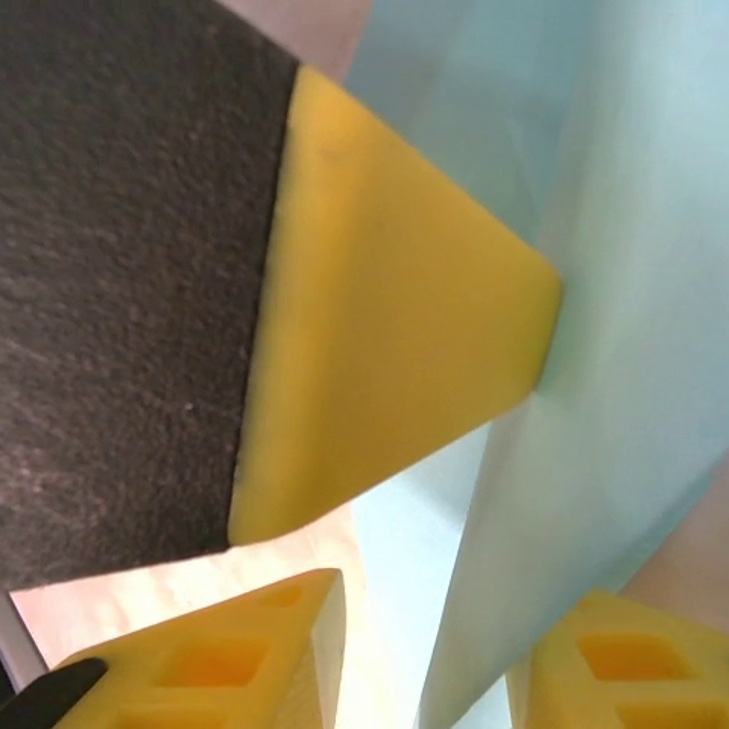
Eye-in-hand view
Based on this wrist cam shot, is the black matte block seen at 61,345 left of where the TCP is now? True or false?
true
